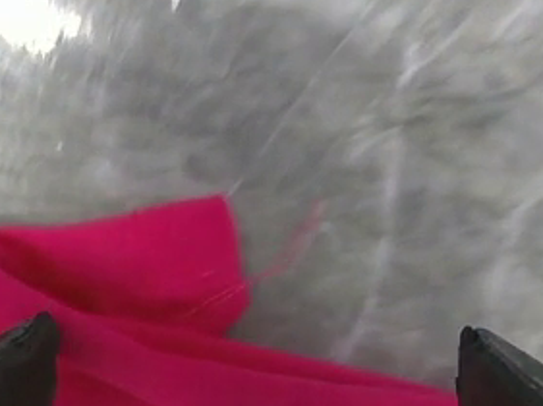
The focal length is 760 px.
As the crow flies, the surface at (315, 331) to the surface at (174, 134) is 2 in.
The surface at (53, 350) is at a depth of 6 in.
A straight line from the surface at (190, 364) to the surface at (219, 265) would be 1 in long.
